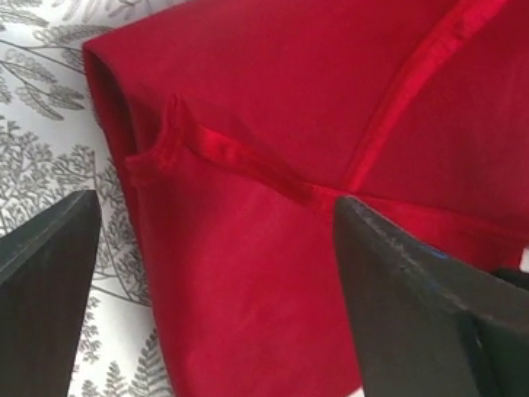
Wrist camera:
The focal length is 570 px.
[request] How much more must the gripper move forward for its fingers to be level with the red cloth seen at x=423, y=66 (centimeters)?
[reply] 11.3
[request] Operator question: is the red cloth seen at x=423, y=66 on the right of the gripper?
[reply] yes
